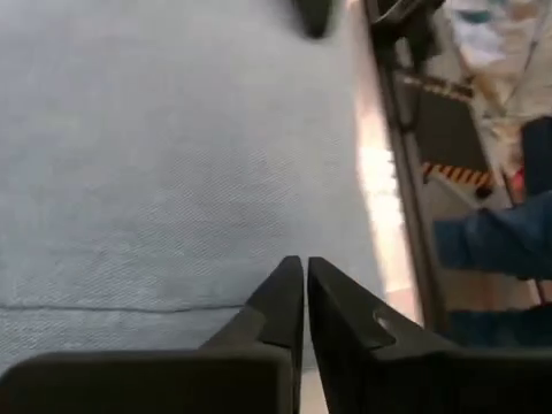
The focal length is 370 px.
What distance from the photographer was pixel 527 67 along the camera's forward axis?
6.221 feet

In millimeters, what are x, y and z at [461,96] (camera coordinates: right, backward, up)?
(1010, -2034, 604)

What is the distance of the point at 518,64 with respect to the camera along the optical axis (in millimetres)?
1927

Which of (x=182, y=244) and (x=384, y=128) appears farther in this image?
(x=384, y=128)

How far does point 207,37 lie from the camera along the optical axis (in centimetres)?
16.9

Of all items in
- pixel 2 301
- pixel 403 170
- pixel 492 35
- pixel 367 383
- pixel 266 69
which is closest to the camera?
pixel 367 383

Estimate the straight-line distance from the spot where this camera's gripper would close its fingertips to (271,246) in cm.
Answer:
4.5

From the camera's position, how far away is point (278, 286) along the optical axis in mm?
83

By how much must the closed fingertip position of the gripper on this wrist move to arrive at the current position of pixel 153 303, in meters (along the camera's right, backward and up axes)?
(-0.051, -0.019, -0.013)

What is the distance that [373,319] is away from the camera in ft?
0.22

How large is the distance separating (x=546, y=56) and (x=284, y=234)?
7.393ft

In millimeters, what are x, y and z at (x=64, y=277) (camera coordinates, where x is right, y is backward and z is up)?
(-69, -119, -23)

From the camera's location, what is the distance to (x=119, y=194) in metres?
0.14

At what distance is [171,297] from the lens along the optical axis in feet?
0.43

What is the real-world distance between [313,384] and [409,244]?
0.11m

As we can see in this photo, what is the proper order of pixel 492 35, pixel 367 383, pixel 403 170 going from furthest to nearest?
pixel 492 35
pixel 403 170
pixel 367 383

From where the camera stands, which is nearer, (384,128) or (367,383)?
(367,383)

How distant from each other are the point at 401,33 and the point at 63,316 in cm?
26.9

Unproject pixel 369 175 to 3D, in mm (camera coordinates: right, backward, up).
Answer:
(58, -233, 20)

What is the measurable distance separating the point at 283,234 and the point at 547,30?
2.28 metres

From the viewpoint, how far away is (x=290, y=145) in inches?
6.80

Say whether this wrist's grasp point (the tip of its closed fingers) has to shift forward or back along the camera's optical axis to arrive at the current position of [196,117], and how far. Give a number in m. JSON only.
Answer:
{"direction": "forward", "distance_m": 0.048}

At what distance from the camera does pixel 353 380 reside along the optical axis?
0.212ft

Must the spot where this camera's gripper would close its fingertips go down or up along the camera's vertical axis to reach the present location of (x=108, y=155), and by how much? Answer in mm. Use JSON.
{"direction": "up", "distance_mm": 39}

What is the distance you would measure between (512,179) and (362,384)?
2.19m

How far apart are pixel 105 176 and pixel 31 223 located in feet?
0.09

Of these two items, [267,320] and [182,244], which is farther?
[182,244]
